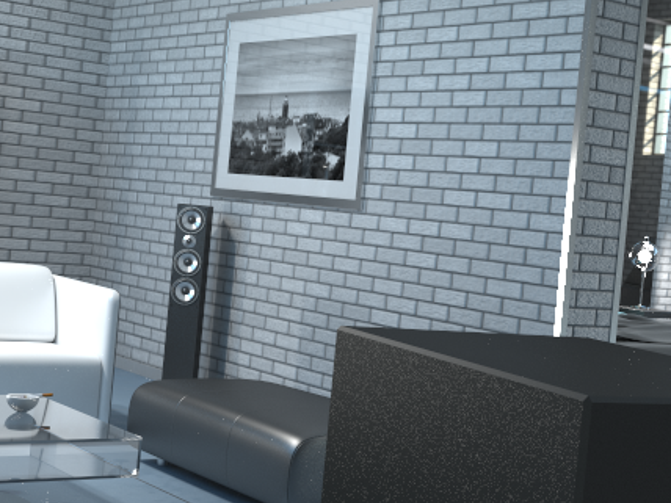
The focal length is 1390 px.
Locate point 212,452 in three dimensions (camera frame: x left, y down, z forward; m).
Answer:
(0.44, 0.73, 5.16)

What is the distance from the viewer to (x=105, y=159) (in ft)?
29.8

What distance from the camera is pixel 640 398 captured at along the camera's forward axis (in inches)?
20.6

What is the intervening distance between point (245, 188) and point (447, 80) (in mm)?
1763

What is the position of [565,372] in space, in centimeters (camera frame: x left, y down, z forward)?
(-10, 5, 59)

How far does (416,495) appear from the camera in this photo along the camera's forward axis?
634mm

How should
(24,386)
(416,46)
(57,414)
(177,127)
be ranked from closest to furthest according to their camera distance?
1. (57,414)
2. (24,386)
3. (416,46)
4. (177,127)

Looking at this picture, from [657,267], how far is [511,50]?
21.8ft

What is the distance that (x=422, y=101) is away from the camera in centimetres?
624

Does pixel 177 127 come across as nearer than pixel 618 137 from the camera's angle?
No

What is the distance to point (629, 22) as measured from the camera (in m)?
5.46

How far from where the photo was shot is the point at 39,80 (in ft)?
29.2

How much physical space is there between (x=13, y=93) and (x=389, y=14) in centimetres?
320

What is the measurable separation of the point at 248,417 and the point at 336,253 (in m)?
1.83

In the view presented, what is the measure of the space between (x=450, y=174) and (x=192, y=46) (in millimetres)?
2644

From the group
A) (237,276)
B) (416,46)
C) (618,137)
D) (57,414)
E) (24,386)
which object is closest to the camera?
(57,414)

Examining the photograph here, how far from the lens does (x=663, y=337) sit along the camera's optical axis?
907cm

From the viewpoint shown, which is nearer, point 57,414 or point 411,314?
point 57,414

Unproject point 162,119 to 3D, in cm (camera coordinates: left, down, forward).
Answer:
(102, -78, 843)

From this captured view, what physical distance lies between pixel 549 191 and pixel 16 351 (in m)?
2.31

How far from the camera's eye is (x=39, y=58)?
889 cm

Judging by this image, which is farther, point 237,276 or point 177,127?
point 177,127

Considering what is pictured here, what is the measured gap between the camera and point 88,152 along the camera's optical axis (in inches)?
358
